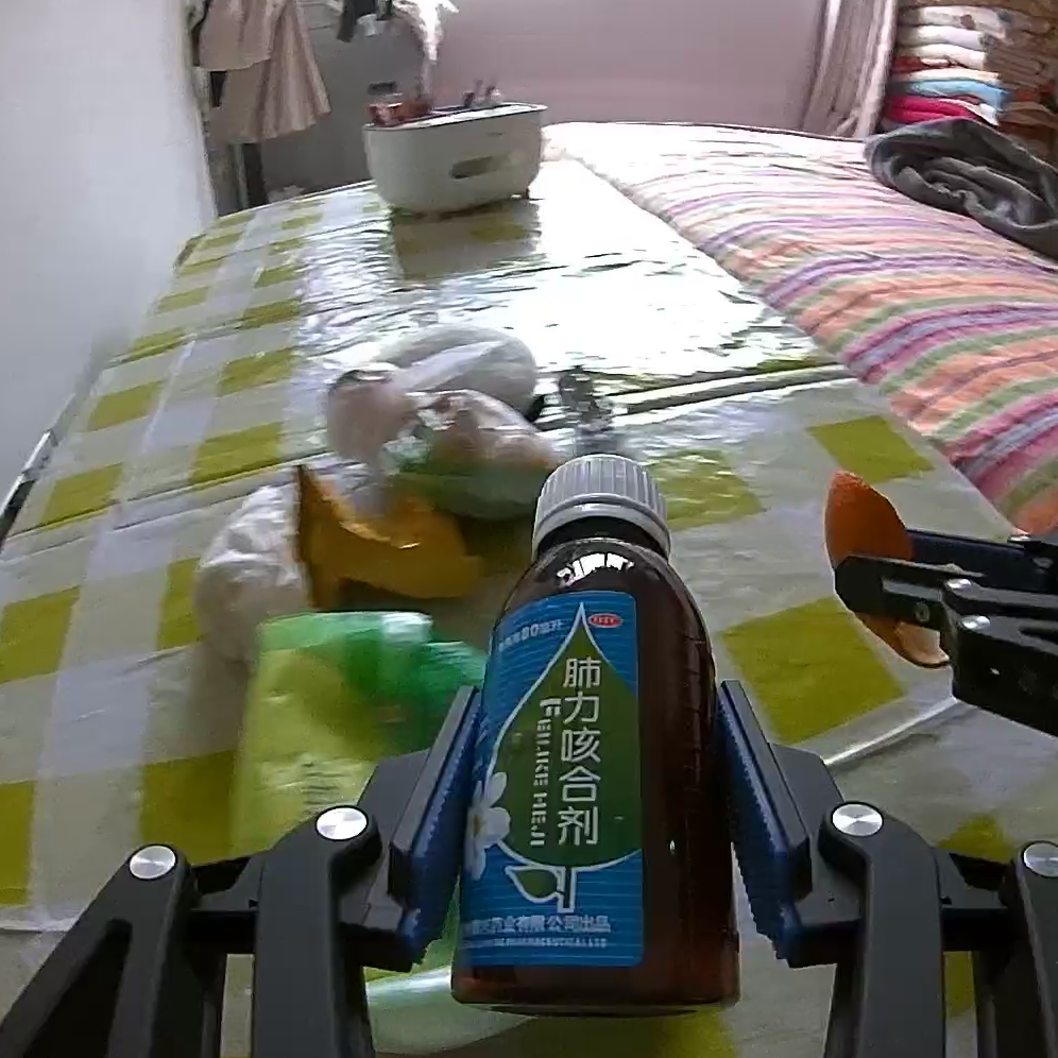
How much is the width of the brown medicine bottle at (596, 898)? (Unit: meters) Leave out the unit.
0.036

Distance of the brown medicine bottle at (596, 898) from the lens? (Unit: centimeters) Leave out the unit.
7.4

